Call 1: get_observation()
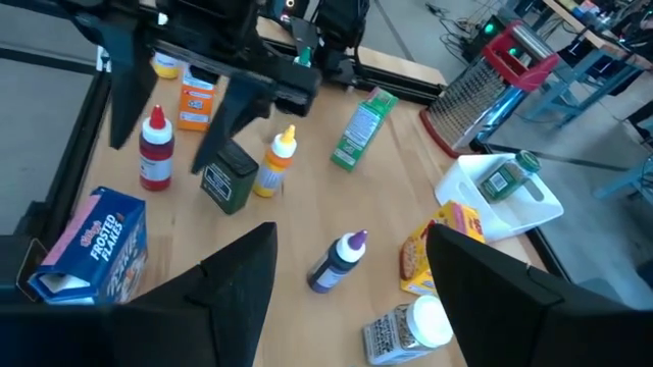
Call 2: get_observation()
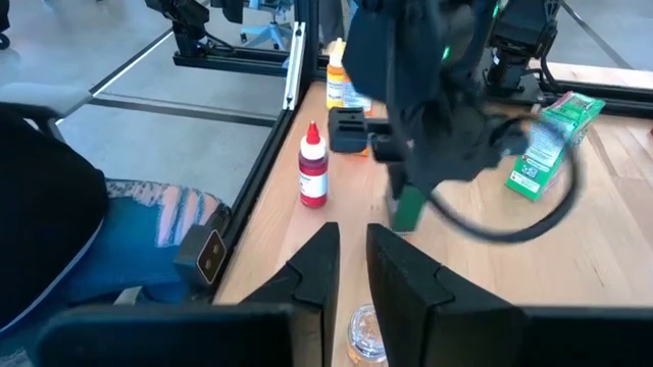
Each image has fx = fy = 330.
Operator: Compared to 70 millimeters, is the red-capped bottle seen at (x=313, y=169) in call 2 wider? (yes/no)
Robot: No
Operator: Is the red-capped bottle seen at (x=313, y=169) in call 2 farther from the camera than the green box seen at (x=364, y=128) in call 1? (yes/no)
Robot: No
